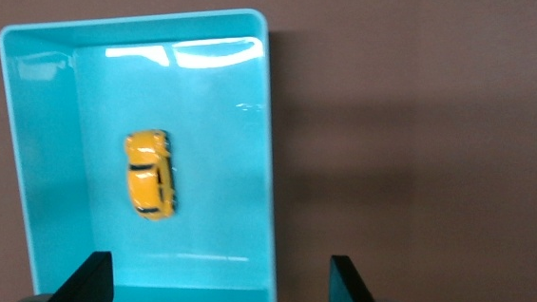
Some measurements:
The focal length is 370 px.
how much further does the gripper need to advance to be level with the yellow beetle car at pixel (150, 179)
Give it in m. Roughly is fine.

0.25 m

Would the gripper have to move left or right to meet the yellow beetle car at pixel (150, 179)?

left

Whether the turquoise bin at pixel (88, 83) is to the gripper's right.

no

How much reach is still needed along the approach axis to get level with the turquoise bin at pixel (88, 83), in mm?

274 mm

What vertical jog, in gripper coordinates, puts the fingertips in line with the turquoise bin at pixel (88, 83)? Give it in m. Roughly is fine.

0.10 m up

